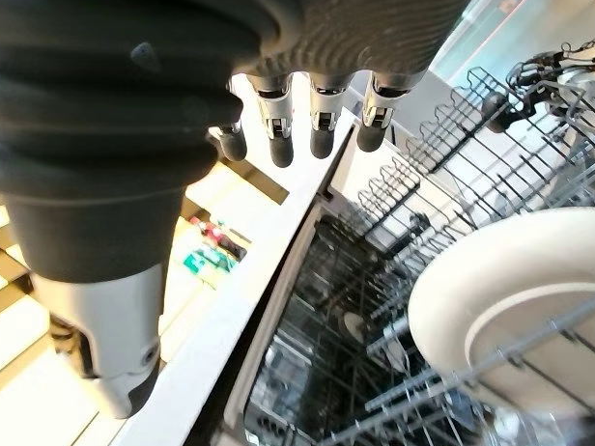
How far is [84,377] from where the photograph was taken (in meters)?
0.067

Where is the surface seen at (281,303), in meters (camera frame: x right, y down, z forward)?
(-0.021, 0.110, 0.403)

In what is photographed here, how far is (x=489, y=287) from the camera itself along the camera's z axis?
0.195 meters

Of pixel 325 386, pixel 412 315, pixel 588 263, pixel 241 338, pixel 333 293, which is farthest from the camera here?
pixel 333 293

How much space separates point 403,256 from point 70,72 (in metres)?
0.716

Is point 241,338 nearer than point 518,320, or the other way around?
point 518,320

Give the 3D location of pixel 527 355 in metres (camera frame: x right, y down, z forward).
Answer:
(0.150, 0.087, 0.202)

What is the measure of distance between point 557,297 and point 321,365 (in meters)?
0.324

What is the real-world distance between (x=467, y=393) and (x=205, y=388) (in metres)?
0.200

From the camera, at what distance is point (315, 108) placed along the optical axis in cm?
16.4

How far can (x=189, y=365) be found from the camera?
24.5 cm

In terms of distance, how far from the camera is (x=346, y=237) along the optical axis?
72.3cm

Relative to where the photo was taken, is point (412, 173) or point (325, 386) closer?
point (325, 386)

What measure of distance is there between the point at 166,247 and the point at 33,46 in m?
0.041

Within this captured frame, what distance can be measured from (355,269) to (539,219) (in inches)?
19.21

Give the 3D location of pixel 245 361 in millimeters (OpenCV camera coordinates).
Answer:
(-52, 142, 301)

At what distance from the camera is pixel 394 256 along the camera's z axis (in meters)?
0.707

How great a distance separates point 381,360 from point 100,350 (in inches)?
19.32

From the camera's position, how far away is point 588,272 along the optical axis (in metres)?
0.177

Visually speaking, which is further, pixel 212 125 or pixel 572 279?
pixel 572 279

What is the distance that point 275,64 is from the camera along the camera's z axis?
0.089 m

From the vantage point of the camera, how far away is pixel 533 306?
7.36 inches

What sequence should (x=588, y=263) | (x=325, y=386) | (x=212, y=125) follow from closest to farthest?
(x=212, y=125), (x=588, y=263), (x=325, y=386)
